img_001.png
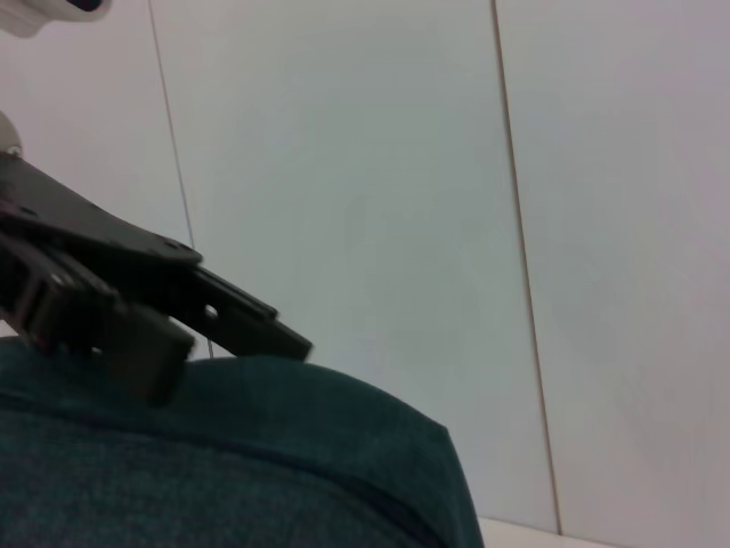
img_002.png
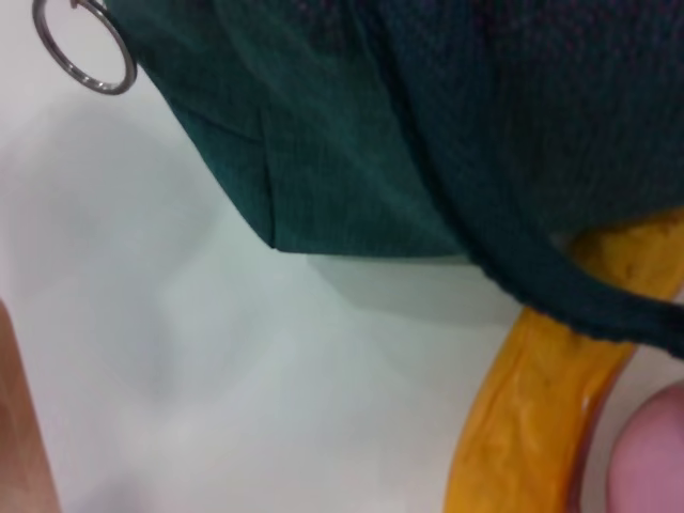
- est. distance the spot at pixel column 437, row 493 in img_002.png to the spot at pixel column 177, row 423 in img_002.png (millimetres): 111
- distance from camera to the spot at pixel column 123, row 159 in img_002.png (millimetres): 331
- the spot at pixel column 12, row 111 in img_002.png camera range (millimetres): 366
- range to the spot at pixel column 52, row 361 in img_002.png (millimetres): 299
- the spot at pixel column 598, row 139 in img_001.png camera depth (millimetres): 392
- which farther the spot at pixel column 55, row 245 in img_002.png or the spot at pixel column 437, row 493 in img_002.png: spot at pixel column 55, row 245 in img_002.png
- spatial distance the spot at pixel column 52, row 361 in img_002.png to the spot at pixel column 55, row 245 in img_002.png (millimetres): 60
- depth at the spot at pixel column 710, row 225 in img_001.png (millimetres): 365
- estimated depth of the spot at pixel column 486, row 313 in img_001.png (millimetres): 457
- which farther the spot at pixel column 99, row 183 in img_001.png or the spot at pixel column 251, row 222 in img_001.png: spot at pixel column 99, row 183 in img_001.png
